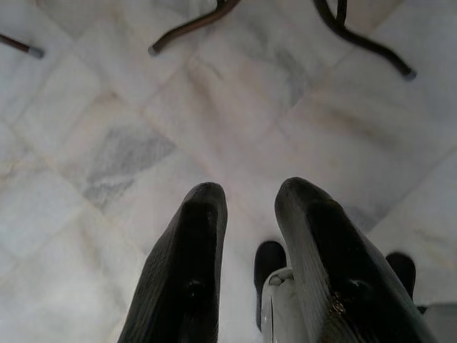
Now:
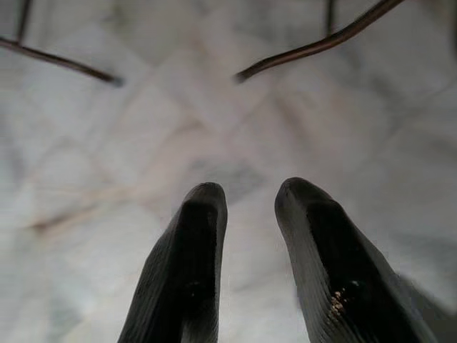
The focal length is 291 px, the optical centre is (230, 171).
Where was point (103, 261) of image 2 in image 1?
[20, 226]
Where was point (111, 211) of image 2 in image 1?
[29, 179]
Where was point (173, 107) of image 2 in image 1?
[91, 79]
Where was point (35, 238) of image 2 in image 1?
out of view
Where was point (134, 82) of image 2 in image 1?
[55, 54]
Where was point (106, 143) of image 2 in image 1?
[26, 114]
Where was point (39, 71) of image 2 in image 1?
out of view
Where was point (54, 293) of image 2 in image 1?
out of view
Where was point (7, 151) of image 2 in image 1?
out of view
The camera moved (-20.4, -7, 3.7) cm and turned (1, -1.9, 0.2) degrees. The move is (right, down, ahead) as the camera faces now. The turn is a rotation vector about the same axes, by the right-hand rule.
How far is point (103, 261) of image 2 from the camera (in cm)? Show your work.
Same point in image 1: (20, 226)
Lens distortion: small
With the camera's turn undone = (20, 226) rotated by (-1, 1.9, -0.2) degrees = (34, 231)
Parallax in x = 34 - 103 = -69 px
Pixels from centre = 34 - 230 = -196 px
Depth = (focal length * move right - pixels from centre * move ahead) / parallax = (291 * (-20.4) - (-196) * 3.7) / (-69) = (-5936.4 - (-725.2)) / (-69) = -5211.2 / (-69) = 75.5 cm
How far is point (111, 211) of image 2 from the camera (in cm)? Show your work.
Same point in image 1: (29, 179)
Lens distortion: small
With the camera's turn undone = (29, 179) rotated by (-1, 1.9, -0.2) degrees = (43, 185)
Parallax in x = 43 - 111 = -68 px
Pixels from centre = 43 - 230 = -187 px
Depth = (focal length * move right - pixels from centre * move ahead) / parallax = (291 * (-20.4) - (-187) * 3.7) / (-68) = (-5936.4 - (-691.9)) / (-68) = -5244.5 / (-68) = 77.1 cm
